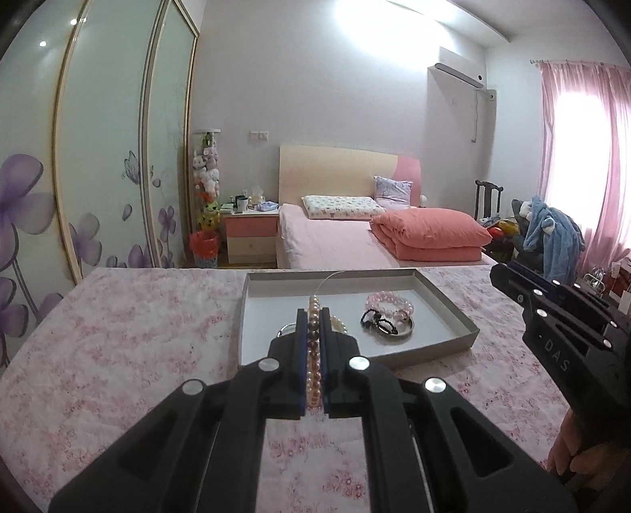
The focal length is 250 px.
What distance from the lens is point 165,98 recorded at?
1.274 m

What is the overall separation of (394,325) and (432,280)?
206 millimetres

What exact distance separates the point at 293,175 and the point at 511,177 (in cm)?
257.9

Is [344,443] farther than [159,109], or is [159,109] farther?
[159,109]

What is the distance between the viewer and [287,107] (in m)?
1.978

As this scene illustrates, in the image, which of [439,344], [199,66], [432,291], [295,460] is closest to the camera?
[295,460]

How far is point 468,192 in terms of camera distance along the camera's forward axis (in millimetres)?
2673

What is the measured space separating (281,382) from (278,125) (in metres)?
2.349

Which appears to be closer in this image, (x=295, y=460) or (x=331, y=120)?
(x=295, y=460)

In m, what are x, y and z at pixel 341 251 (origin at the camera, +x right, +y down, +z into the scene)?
(0.146, -0.029, 1.410)

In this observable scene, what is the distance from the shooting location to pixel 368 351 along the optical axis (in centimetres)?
30.4

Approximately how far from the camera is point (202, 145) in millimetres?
1823

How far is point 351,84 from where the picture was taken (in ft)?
6.482

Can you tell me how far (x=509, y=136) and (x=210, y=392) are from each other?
3.479m

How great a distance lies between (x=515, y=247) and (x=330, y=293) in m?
2.198

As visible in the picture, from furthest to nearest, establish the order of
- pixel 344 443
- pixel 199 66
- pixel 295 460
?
1. pixel 199 66
2. pixel 344 443
3. pixel 295 460

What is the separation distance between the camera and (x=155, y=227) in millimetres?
1423

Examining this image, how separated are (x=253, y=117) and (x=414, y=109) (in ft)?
5.555

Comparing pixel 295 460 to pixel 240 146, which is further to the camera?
pixel 240 146

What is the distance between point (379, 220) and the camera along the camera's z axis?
1639 mm

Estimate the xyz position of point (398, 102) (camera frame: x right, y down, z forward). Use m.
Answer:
(0.877, -1.611, 2.115)

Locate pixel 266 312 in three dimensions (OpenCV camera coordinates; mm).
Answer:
(-75, 86, 367)

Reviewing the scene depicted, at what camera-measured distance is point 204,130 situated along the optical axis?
71.19 inches
